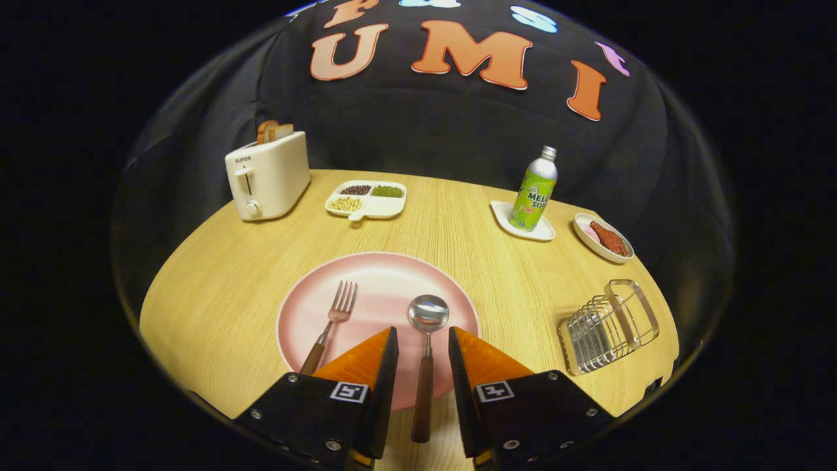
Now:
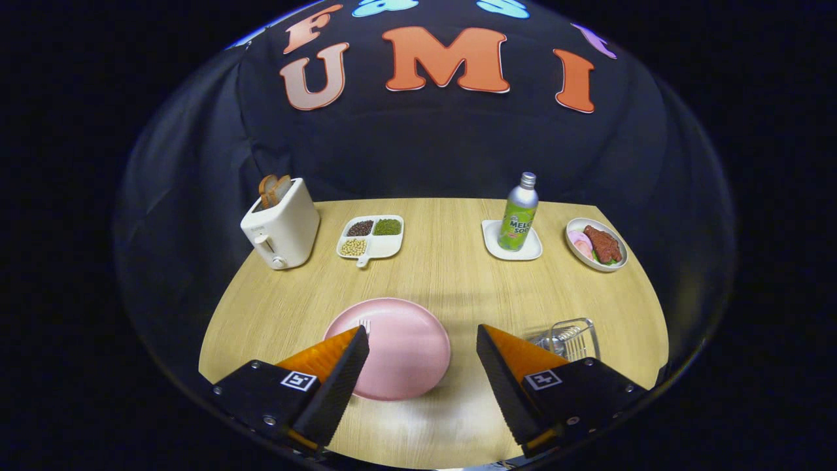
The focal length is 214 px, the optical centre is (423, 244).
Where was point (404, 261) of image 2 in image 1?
[405, 225]
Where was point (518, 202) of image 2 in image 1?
[538, 173]
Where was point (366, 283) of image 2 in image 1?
[356, 242]
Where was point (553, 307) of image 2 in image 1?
[576, 287]
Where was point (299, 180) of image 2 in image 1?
[301, 133]
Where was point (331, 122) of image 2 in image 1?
[346, 93]
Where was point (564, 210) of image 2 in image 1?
[567, 209]
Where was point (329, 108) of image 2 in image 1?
[348, 81]
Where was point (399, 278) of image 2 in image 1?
[398, 240]
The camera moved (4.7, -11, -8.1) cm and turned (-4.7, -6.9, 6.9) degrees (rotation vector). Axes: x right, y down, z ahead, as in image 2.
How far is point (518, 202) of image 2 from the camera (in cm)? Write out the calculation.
In image 1: (538, 173)
Lens distortion: too large to triangulate
Depth by eye ≈ 36.3 cm
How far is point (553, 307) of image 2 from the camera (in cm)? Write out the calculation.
In image 1: (576, 287)
Lens distortion: too large to triangulate
Depth by eye ≈ 33.5 cm
